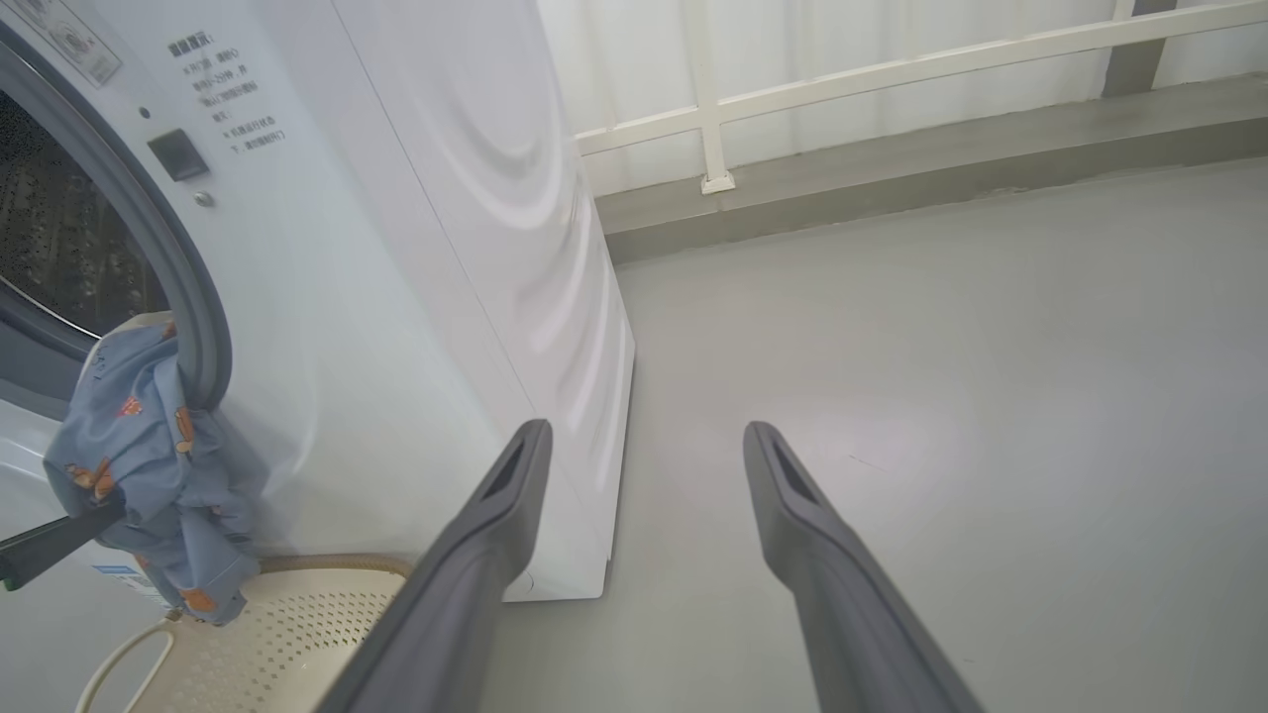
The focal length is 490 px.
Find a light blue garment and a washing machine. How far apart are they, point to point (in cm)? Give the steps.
Light blue garment: pixel (134, 442), depth ≈ 32.4 cm
Washing machine: pixel (292, 161), depth ≈ 21.5 cm
Offset across the image ≈ 23.3 cm
Depth offset = 32.4 − 21.5 = 10.9 cm
Total distance = √(offset across the image² + depth offset²) = √(23.3² + 10.9²) = 25.7 cm
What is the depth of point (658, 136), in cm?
103.0
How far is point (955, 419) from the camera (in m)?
0.56
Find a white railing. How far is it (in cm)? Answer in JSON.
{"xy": [1142, 28], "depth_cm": 83.8}
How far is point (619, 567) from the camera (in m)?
0.53
